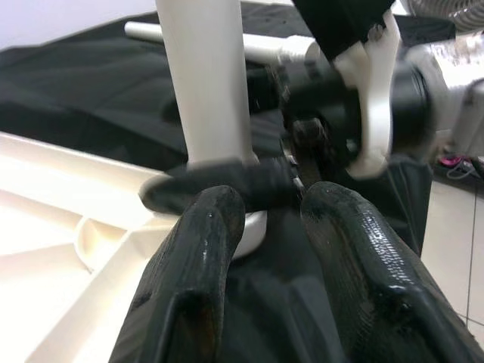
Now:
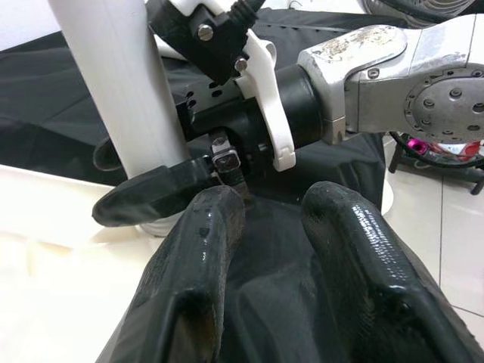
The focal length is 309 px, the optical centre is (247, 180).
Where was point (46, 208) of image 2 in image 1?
[99, 189]
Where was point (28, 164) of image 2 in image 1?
[79, 148]
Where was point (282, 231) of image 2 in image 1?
hidden
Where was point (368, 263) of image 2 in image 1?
on the gripper
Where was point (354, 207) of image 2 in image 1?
on the gripper
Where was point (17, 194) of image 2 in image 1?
[71, 175]
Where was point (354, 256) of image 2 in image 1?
on the gripper
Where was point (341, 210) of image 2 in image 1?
on the gripper
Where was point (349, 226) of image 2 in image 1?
on the gripper
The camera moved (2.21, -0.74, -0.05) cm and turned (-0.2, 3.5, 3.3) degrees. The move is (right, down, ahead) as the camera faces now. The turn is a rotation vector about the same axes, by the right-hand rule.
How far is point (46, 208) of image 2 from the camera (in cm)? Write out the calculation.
In image 1: (99, 189)
Lens distortion: small
Corrected for the turn = (99, 189) rotated by (0.2, -3.5, -3.3) degrees = (76, 198)
Parallax in x = 76 - 46 = 30 px
Pixels from centre = 76 - 247 = -171 px
Depth = (focal length × move right - pixels from centre × move ahead) / parallax = (309 × 2.21 - (-171) × (-0.05)) / 30 = (682.89 - 8.55) / 30 = 674.34 / 30 = 22.5 cm
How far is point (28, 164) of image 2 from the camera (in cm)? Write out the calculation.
In image 1: (79, 148)
Lens distortion: small
Corrected for the turn = (79, 148) rotated by (0.2, -3.5, -3.3) degrees = (52, 156)
Parallax in x = 52 - 28 = 24 px
Pixels from centre = 52 - 247 = -195 px
Depth = (focal length × move right - pixels from centre × move ahead) / parallax = (309 × 2.21 - (-195) × (-0.05)) / 24 = (682.89 - 9.75) / 24 = 673.14 / 24 = 28.0 cm
